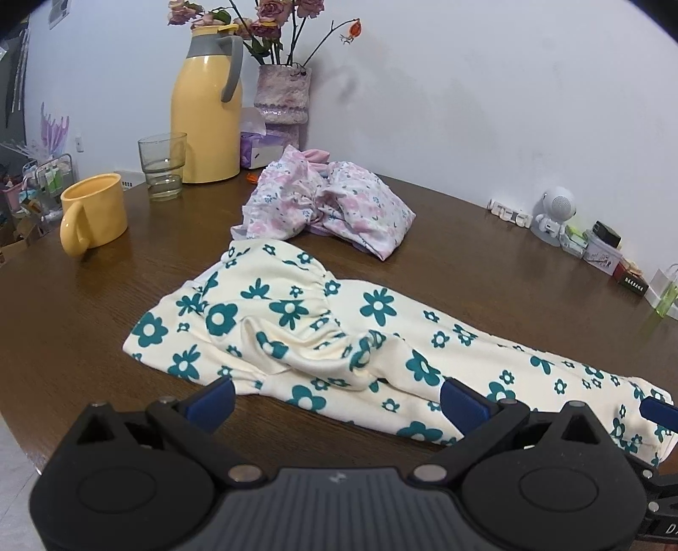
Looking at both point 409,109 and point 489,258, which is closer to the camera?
point 489,258

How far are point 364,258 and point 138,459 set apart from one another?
342 millimetres

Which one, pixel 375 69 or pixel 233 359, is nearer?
pixel 233 359

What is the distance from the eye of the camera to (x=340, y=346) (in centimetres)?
20.6

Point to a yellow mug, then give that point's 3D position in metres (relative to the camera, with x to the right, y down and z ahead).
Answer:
[92,215], at (-0.305, -0.112, 0.290)

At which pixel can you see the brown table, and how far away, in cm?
(487,253), 45.5 cm

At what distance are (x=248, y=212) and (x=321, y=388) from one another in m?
0.24

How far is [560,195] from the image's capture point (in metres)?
0.52

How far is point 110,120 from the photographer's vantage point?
880 millimetres

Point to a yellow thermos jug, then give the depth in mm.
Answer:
[205, 106], 417 mm

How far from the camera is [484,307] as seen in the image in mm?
337

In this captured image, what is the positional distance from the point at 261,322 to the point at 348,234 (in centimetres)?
20.4

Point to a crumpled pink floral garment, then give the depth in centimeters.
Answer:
[331,204], 37.3 centimeters

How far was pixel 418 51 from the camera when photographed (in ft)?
1.68

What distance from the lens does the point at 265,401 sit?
0.21 metres

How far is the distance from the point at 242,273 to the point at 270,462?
151mm

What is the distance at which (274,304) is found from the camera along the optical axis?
0.761 ft

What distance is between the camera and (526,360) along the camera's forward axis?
221mm

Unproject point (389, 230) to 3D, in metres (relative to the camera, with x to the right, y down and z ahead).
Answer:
(0.062, -0.092, 0.373)

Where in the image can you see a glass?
(163, 165)

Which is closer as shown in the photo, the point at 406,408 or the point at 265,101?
the point at 406,408

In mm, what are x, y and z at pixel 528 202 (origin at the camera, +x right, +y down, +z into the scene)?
(448, -243, 615)
